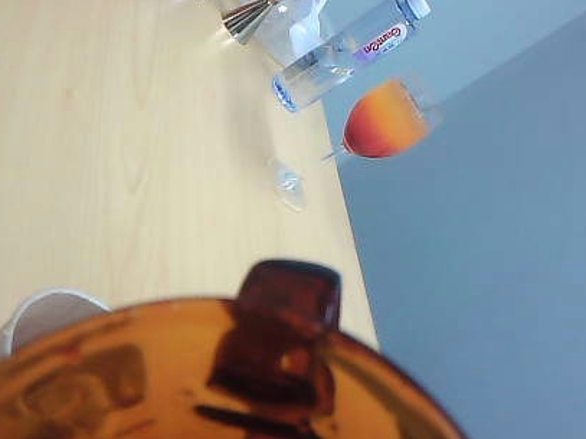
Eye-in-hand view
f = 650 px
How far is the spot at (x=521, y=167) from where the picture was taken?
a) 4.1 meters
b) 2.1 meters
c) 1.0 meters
b
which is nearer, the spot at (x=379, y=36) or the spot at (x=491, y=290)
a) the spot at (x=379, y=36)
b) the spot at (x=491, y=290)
a
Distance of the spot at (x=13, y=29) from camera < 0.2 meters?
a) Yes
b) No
b
